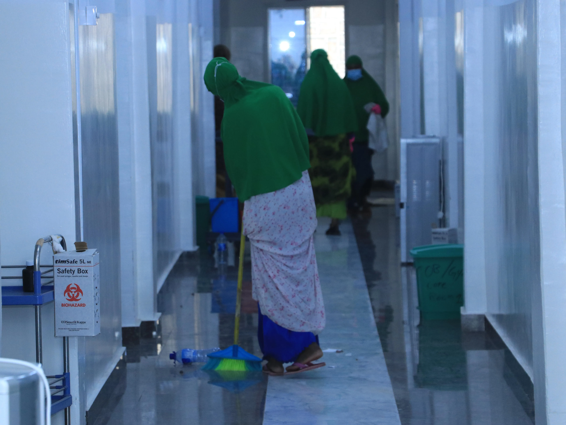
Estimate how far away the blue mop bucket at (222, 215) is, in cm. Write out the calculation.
Opposite edges: (224, 197), (224, 232)
Physical size ≈ 34.7 cm
Apparent size = 232 - 197 = 35 px
Focal length ≈ 1590 px
Depth = focal length * physical size / apparent size = 1590 * 34.7 / 35 = 1576.4 cm
